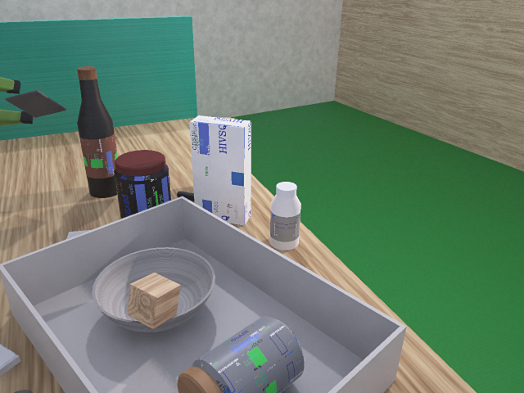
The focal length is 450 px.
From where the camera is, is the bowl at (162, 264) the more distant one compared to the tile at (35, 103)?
no
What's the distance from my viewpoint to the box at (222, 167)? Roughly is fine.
The depth of the box at (222, 167) is 72 cm.
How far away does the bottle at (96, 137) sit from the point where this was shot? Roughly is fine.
From the viewpoint of this photo, the bottle at (96, 137) is 78 cm away.
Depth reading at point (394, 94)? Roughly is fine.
The estimated depth of point (394, 94) from the camera is 410 cm.
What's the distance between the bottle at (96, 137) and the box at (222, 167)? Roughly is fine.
Going straight from the bottle at (96, 137) to the box at (222, 167) covers 24 cm.
